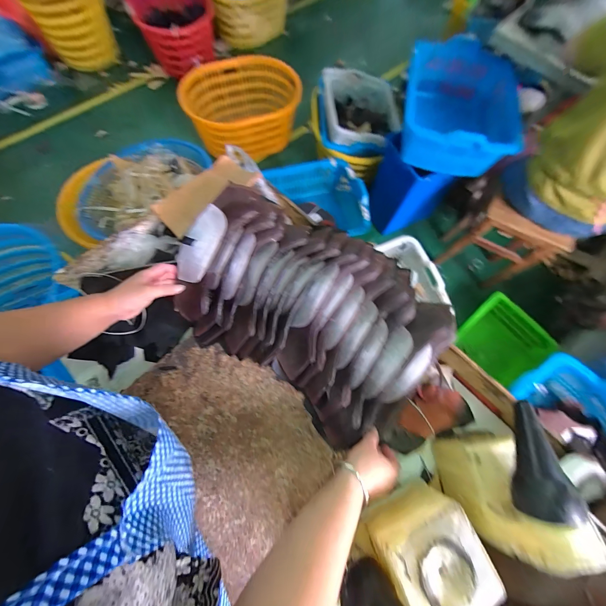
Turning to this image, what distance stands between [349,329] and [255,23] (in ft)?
7.436

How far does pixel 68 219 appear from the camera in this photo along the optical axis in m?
1.009

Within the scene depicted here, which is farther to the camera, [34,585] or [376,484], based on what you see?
[376,484]

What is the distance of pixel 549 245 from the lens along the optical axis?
102.6 centimetres

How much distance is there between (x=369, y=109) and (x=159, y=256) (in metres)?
1.394

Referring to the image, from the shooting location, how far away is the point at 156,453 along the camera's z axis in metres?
0.221

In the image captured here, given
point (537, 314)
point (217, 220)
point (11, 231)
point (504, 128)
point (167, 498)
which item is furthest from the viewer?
point (537, 314)

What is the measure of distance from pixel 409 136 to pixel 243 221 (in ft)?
2.842

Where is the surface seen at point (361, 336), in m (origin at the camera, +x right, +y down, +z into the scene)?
(0.103, 0.059, 0.475)

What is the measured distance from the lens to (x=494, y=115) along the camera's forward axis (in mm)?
1244

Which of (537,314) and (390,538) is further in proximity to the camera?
(537,314)

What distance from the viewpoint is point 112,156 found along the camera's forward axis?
1.141 m

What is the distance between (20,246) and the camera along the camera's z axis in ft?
3.386

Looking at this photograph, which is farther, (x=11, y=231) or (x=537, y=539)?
(x=11, y=231)

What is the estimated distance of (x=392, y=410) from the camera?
18.85 inches

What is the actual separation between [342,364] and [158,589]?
1.124 ft

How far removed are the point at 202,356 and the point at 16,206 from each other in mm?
1887

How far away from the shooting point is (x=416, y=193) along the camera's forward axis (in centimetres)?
117.1

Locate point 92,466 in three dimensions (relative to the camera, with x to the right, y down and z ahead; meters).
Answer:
(-0.170, 0.132, 0.217)

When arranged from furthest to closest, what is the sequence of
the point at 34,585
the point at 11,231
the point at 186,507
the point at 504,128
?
the point at 504,128 > the point at 11,231 > the point at 186,507 > the point at 34,585

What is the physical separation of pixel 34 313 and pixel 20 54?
2493mm

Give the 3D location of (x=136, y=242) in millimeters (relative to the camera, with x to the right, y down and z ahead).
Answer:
(-338, -123, 546)

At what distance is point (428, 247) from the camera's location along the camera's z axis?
1498 mm
